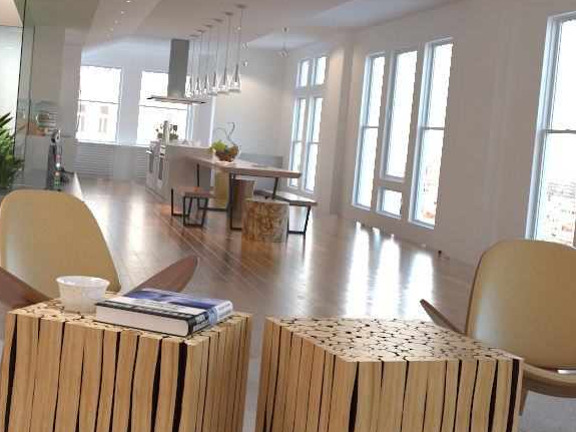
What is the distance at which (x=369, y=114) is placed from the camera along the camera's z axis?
41.4 ft

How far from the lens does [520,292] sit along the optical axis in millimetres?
3591

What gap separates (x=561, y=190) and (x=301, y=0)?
11.0 feet

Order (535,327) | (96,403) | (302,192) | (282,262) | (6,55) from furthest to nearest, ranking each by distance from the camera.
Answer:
(302,192) > (6,55) > (282,262) > (535,327) > (96,403)

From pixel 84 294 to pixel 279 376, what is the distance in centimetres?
60

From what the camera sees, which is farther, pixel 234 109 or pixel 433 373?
pixel 234 109

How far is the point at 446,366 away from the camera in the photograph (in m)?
2.37

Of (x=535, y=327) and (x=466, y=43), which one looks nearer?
(x=535, y=327)

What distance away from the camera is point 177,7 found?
10.5 metres

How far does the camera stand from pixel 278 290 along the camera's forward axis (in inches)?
246

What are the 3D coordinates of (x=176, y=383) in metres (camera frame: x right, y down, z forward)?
(-0.28, 0.42, 2.25)

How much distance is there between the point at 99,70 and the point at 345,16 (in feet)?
22.1

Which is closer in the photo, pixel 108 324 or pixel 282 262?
pixel 108 324

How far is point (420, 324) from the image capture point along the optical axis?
9.25ft

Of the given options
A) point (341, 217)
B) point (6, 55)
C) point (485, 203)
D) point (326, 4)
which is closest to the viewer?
point (485, 203)

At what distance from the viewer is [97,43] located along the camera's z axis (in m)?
14.2

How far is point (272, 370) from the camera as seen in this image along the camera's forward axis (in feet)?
8.56

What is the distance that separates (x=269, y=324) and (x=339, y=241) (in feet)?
23.6

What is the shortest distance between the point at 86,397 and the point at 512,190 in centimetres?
668

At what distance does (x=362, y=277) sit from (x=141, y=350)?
5.11 meters

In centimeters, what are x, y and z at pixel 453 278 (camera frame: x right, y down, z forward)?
(140, 52, 777)

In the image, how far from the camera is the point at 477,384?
2.42m

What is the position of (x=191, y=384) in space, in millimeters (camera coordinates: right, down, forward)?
(-243, 423, 2249)
